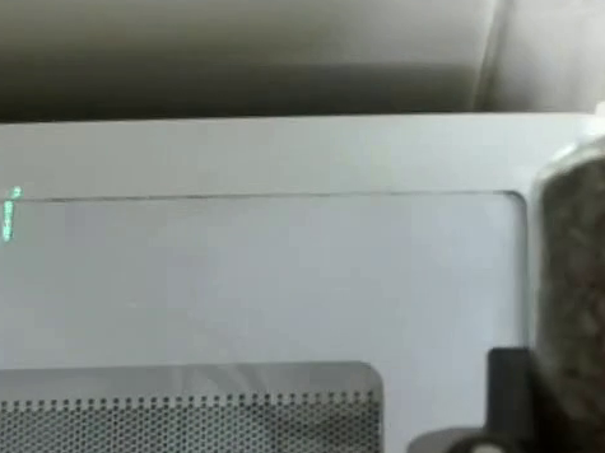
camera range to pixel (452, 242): 214mm
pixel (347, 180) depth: 221mm
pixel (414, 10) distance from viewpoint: 210mm
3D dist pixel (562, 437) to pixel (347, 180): 102mm
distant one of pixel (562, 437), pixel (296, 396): Pixel (296, 396)
